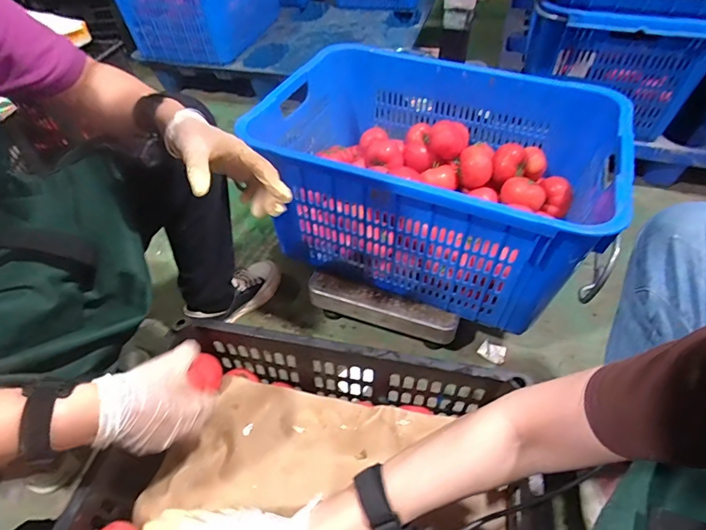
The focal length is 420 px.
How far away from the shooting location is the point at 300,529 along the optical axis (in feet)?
1.392

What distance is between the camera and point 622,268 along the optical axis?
2.932ft

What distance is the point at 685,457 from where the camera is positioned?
27.9 centimetres

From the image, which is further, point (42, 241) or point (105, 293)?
point (105, 293)

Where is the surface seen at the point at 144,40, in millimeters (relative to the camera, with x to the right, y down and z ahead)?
(-763, -822, 1538)

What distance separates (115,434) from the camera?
15.63 inches

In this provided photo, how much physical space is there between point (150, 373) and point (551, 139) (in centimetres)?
82.1

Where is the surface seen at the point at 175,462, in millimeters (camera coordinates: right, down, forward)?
(-242, 269, 572)

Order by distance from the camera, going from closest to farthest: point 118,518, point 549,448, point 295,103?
point 549,448 < point 118,518 < point 295,103

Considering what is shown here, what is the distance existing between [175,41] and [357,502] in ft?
5.383

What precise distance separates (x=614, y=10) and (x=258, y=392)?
100.7 cm

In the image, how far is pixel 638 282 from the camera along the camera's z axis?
53.1cm

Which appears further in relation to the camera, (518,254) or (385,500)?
(518,254)

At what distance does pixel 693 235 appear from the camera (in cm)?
48.5

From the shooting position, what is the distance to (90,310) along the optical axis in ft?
2.054

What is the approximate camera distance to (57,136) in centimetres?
133.7

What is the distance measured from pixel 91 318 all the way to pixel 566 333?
2.922 ft

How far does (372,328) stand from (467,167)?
0.397m

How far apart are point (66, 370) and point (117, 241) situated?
0.618 ft

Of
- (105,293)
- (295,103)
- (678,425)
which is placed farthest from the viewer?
(295,103)

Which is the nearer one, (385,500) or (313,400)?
(385,500)

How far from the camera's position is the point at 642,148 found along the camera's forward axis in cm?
101.5

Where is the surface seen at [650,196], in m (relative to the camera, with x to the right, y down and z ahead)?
(0.768, -0.177, 1.085)
